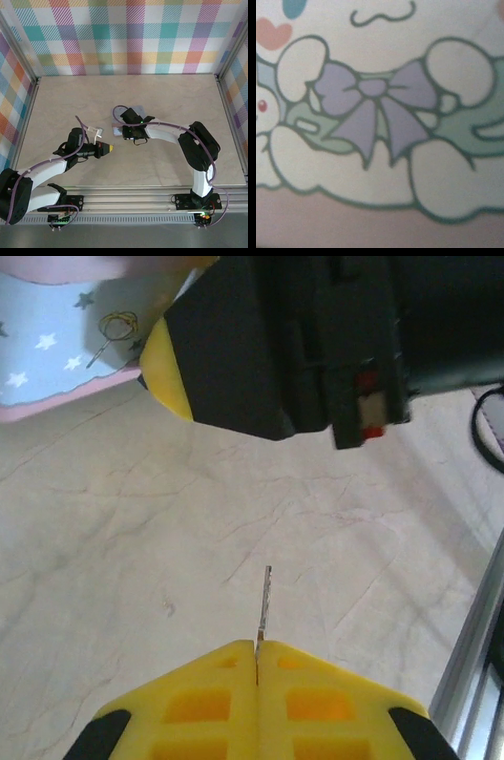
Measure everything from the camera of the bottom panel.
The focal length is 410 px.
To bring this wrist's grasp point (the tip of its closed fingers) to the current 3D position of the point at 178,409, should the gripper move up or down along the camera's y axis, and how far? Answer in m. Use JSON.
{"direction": "up", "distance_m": 0.071}

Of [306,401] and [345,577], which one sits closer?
[306,401]

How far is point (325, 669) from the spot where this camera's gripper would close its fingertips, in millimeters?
21

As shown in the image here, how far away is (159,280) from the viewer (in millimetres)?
143

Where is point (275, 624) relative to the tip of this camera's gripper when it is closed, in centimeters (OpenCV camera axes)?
(1.1, 2.5, 12.4)

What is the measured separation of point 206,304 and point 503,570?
45.6 centimetres

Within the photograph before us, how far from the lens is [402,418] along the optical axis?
109 mm

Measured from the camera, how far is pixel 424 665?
0.961 ft

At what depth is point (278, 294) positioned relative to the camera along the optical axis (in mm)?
120

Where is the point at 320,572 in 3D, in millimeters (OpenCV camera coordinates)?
(41, 39, 251)

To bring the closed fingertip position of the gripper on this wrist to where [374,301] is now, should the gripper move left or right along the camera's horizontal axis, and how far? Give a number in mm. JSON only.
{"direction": "right", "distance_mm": 27}

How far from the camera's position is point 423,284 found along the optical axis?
0.354 ft

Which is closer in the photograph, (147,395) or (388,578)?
(147,395)

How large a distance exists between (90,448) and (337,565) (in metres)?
0.16

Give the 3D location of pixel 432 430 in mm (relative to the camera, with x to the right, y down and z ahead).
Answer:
(196, -84, 446)

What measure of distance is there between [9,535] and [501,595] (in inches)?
17.66

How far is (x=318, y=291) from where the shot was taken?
10.0 centimetres

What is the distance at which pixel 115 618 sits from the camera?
0.16 metres

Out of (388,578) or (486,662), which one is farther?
(486,662)

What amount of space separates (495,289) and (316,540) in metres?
0.17

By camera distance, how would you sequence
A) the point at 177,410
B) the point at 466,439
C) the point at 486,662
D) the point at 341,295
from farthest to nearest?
1. the point at 466,439
2. the point at 486,662
3. the point at 177,410
4. the point at 341,295

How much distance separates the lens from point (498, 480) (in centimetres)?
54.4

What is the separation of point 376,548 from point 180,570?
166 mm

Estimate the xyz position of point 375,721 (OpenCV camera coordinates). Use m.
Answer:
(0.018, 0.031, 0.060)

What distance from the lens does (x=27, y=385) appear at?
13.7cm

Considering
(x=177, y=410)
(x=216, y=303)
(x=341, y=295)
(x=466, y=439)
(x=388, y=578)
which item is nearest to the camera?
(x=341, y=295)

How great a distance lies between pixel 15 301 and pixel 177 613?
12.8 centimetres
